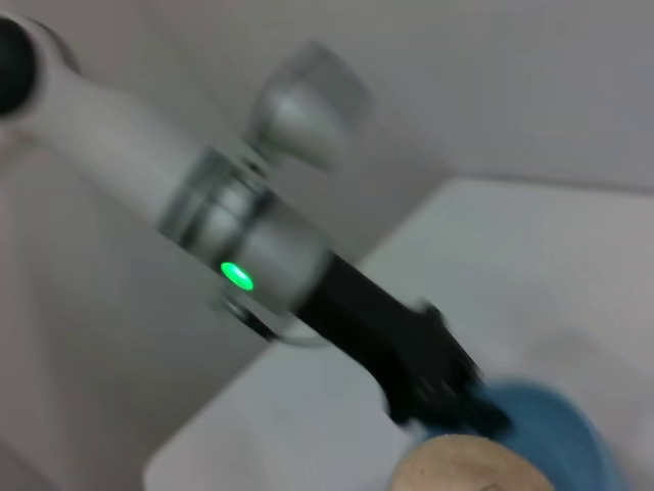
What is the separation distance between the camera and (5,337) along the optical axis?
1.28 metres

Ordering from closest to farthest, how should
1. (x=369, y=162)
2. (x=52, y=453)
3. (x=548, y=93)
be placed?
1. (x=548, y=93)
2. (x=369, y=162)
3. (x=52, y=453)

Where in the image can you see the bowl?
(557, 431)

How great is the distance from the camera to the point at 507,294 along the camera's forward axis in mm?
633

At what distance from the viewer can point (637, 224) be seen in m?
0.60

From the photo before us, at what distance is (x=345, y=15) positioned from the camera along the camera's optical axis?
2.549ft

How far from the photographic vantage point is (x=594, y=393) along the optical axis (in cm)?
48.1

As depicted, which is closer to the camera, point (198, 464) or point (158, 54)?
point (198, 464)

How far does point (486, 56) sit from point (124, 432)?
1.23 m

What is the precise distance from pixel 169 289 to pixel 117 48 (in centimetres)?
50.4

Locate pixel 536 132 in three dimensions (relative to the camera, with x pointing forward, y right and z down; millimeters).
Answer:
(672, 219, -124)

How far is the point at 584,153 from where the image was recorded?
0.64 m

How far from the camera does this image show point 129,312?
1314mm

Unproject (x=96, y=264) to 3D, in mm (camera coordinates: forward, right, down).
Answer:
(1242, -473, 35)

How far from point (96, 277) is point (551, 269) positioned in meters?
0.94

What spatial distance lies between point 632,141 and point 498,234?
18.8 cm

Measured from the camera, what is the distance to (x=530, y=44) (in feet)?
1.92

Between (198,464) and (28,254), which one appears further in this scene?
(28,254)
